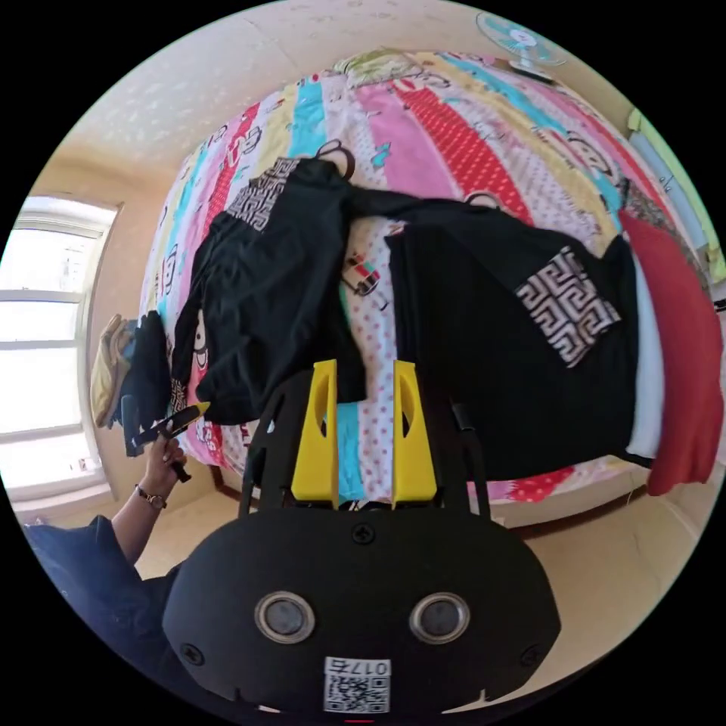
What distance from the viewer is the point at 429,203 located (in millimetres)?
224

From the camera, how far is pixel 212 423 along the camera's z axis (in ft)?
1.133

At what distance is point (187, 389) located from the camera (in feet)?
1.321

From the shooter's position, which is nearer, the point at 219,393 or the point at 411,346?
the point at 411,346

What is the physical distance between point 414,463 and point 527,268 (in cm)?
23.9

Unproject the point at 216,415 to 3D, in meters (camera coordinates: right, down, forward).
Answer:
(-0.273, 0.082, 0.334)

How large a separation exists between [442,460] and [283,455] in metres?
0.056

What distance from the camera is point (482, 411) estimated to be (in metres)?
0.206

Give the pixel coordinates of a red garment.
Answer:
[681, 355]

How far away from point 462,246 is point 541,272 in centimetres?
9.3

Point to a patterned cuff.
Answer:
(567,302)

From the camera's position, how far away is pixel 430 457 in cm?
6.9

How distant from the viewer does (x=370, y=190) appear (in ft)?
0.822

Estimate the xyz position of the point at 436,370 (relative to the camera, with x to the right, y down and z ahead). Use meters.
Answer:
(0.078, 0.000, 0.217)

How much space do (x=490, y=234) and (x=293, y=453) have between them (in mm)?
277

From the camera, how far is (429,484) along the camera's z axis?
2.41 inches

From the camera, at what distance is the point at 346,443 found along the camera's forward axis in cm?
26.9

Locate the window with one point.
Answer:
(45,340)

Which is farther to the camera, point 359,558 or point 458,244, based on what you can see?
point 458,244

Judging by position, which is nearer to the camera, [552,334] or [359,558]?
[359,558]
